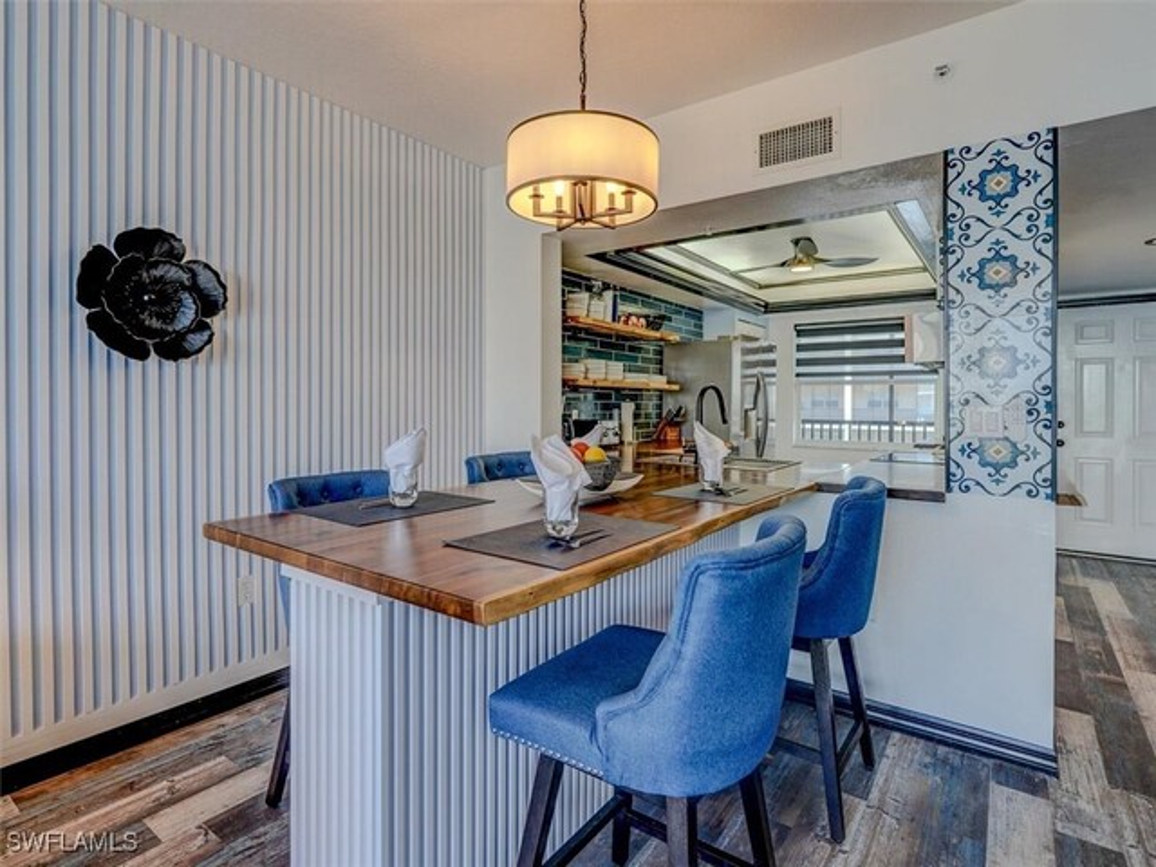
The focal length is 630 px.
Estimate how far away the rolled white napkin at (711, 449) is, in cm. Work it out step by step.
Edge pixels: (698, 421), (709, 484)
Actual size ≈ 21.7 cm
Apparent size = √((709 - 698)² + (484 - 421)²) = 64 px
Depth = focal length · actual size / apparent size = 630 · 21.7 / 64 = 213.6 cm
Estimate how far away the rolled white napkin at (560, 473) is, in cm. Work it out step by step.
Edge pixels: (553, 434), (571, 520)
Actual size ≈ 19.7 cm
Apparent size = √((571 - 553)² + (520 - 434)²) = 88 px
Depth = focal length · actual size / apparent size = 630 · 19.7 / 88 = 141.0 cm
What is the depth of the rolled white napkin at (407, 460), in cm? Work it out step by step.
Edge pixels: (408, 432), (399, 493)
Actual size ≈ 17.9 cm
Apparent size = √((408 - 399)² + (493 - 432)²) = 62 px
Depth = focal length · actual size / apparent size = 630 · 17.9 / 62 = 181.9 cm
